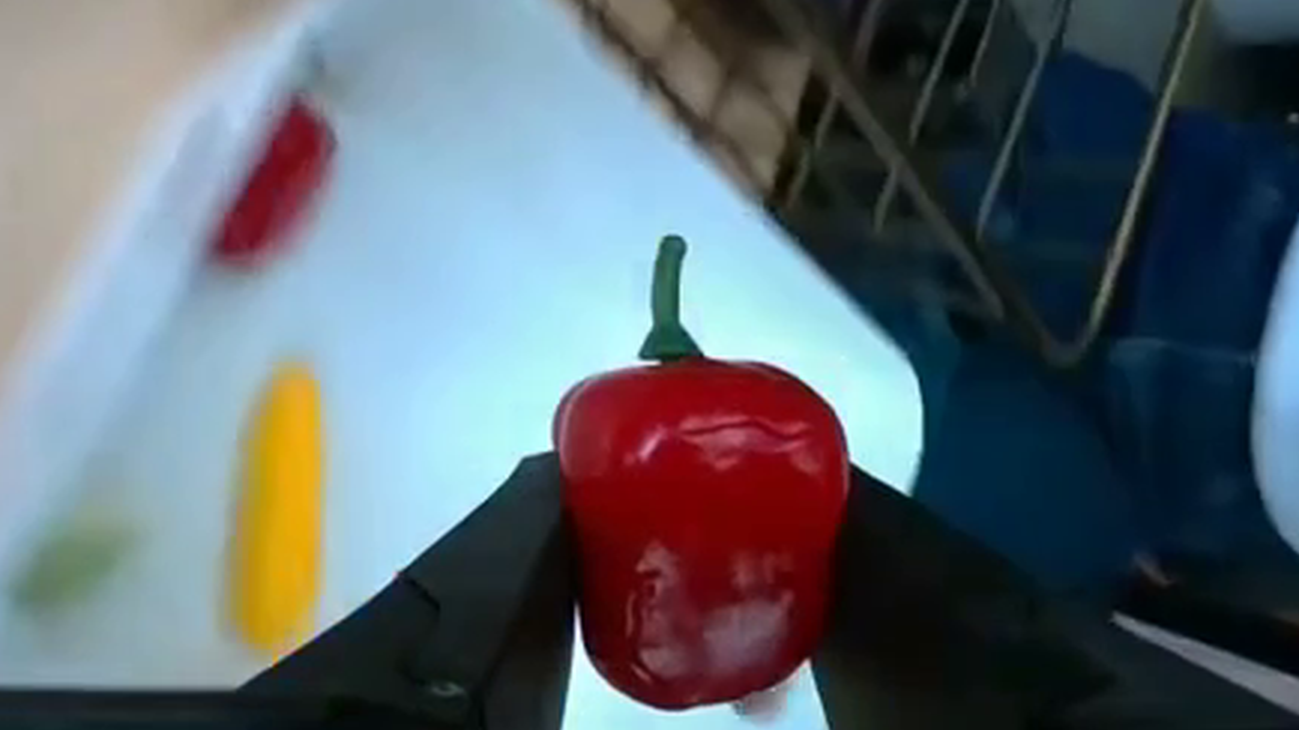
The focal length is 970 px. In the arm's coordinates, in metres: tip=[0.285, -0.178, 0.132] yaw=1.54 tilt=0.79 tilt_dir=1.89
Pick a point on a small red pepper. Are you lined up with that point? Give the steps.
Small red pepper: at (707, 528)
Spot straight below the gripper: (195, 377)
Offset right in the picture ≈ -0.016 m, ignoring height (the point only appears right of the landing spot because of the viewpoint)
Offset up in the picture ≈ 0.005 m, ignoring height (the point only appears below the landing spot because of the viewpoint)
Picture right, in the arm's axes = (cos(yaw), sin(yaw)) = (cos(1.54), sin(1.54)) = (0.031, 1.000)
Picture up, in the arm's axes = (-sin(yaw), cos(yaw)) = (-1.000, 0.031)
Move = offset right × picture right + offset up × picture up = -0.016 × (0.031, 1.000) + 0.005 × (-1.000, 0.031) = (-0.005, -0.016) m
Target = tip + move = (0.285, -0.178) + (-0.005, -0.016) = (0.280, -0.194) m
Distance to move = √((-0.005)² + (-0.016)²) = 0.017 m
Lined up (within 0.02 m)? 0.017 < 0.02, so yes
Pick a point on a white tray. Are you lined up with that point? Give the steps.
White tray: at (498, 172)
Spot straight below the gripper: (195, 377)
Offset right in the picture ≈ 0.077 m
Offset up in the picture ≈ 0.045 m
Picture right, in the arm's axes = (cos(yaw), sin(yaw)) = (cos(1.54), sin(1.54)) = (0.031, 1.000)
Picture up, in the arm's axes = (-sin(yaw), cos(yaw)) = (-1.000, 0.031)
Move = offset right × picture right + offset up × picture up = 0.077 × (0.031, 1.000) + 0.045 × (-1.000, 0.031) = (-0.043, 0.078) m
Target = tip + move = (0.285, -0.178) + (-0.043, 0.078) = (0.242, -0.100) m
Distance to move = √((-0.043)² + 0.078²) = 0.089 m
Lined up (within 0.02 m)? 0.089 ≥ 0.02, so no
